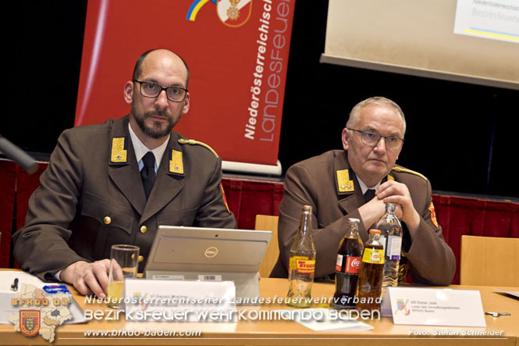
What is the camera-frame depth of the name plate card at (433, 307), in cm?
143.1
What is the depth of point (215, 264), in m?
1.359
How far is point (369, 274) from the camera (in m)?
1.438
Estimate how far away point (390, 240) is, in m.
1.700
